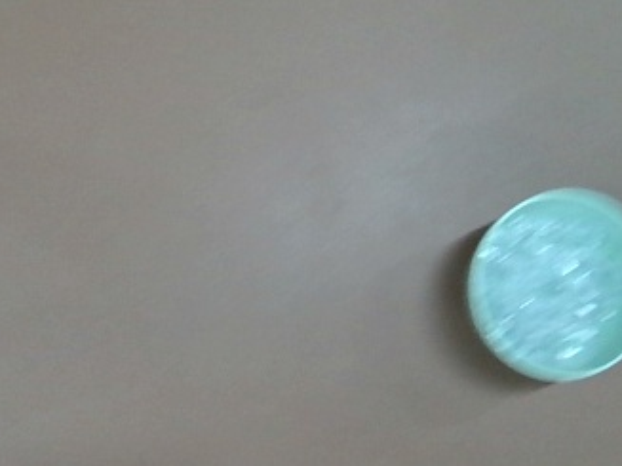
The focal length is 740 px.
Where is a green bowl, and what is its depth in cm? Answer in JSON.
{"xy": [565, 272], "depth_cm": 54.7}
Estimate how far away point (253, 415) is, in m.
0.573
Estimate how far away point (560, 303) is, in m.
0.545
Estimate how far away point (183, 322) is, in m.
0.574
